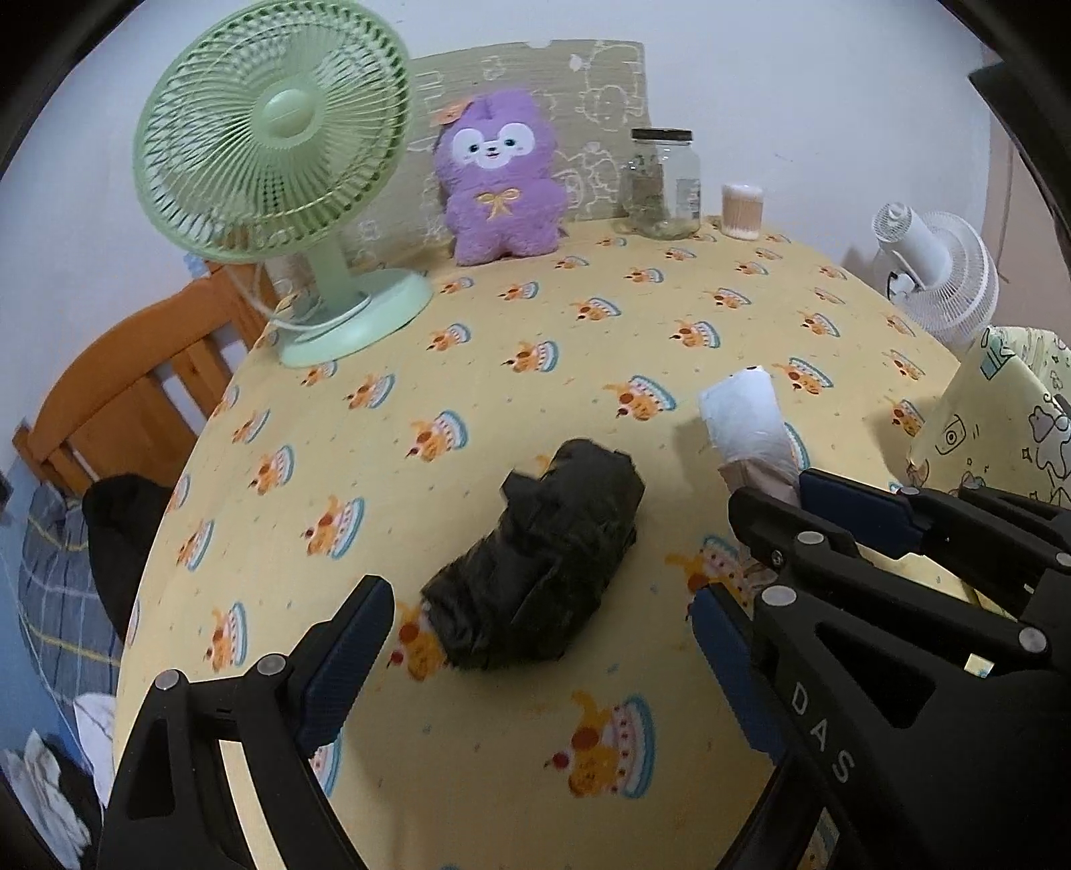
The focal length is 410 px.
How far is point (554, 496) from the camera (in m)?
0.139
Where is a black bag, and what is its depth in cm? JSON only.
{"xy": [519, 596], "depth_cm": 12.7}
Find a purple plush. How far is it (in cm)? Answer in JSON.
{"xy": [492, 158], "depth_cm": 34.3}
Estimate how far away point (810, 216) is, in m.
0.508
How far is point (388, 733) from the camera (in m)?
0.123
